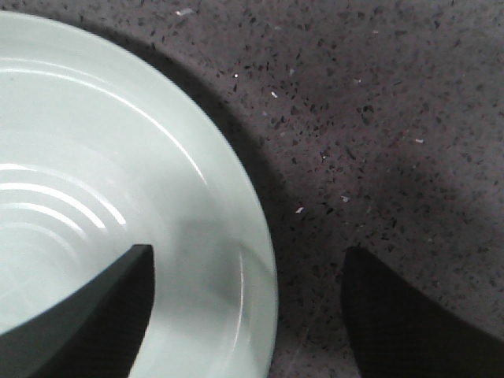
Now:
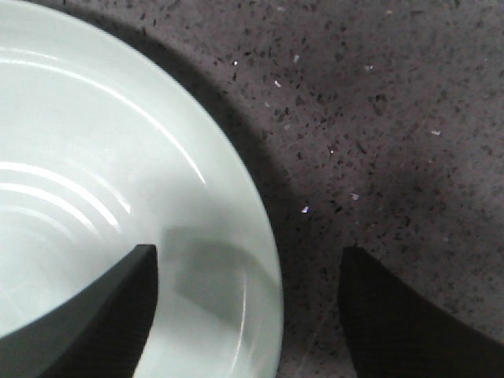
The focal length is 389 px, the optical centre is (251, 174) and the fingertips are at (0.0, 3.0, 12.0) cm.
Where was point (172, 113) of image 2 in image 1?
[177, 119]
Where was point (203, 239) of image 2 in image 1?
[204, 235]
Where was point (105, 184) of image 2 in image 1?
[113, 184]
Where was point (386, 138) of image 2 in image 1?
[373, 146]
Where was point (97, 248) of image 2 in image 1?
[105, 244]
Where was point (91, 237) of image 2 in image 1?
[99, 233]
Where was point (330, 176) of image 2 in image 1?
[322, 179]
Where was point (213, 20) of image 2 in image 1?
[216, 37]
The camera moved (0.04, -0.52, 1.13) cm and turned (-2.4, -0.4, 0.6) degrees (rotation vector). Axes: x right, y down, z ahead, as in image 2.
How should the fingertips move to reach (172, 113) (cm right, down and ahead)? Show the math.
Match in image 1: (177, 119)
Lens distortion: small
With the camera's turn undone = (177, 119) rotated by (2.4, 0.4, -0.6) degrees = (179, 103)
Parallax in y = 103 − 113 = -10 px
Pixels from centre = 103 − 174 = -71 px
Depth = (focal length × move down − pixels from centre × move ahead) ÷ parallax = (389 × (-0.52) − (-71) × 1.13) ÷ (-10) = (-202.28 − (-80.23)) ÷ (-10) = -122.05 ÷ (-10) = 12.2 cm
Right of the camera = (x − centre x) × depth ÷ focal length = (172 − 251) × 12.2 ÷ 389 = -2.5 cm
Down from the camera = (y − centre y) × depth ÷ focal length = (113 − 174) × 12.2 ÷ 389 = -1.9 cm
Offset = (right, down, depth) − fingertips = (-2.5, -1.9, 12.2) − (0.0, 3.0, 12.0) = (-2.5, -4.9, 0.2) cm
Between the fingers? no
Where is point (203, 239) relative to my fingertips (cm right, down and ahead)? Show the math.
Match in image 1: (204, 235)
Lens distortion: small
With the camera's turn undone = (204, 235) rotated by (2.4, 0.4, -0.6) degrees = (208, 219)
Parallax in y = 219 − 239 = -20 px
Pixels from centre = 219 − 174 = 45 px
Depth = (focal length × move down − pixels from centre × move ahead) ÷ parallax = (389 × (-0.52) − 45 × 1.13) ÷ (-20) = (-202.28 − 50.85) ÷ (-20) = -253.13 ÷ (-20) = 12.7 cm
Right of the camera = (x − centre x) × depth ÷ focal length = (203 − 251) × 12.7 ÷ 389 = -1.6 cm
Down from the camera = (y − centre y) × depth ÷ focal length = (239 − 174) × 12.7 ÷ 389 = 2.1 cm
Offset = (right, down, depth) − fingertips = (-1.6, 2.1, 12.7) − (0.0, 3.0, 12.0) = (-1.6, -0.9, 0.7) cm
Between the fingers? maybe
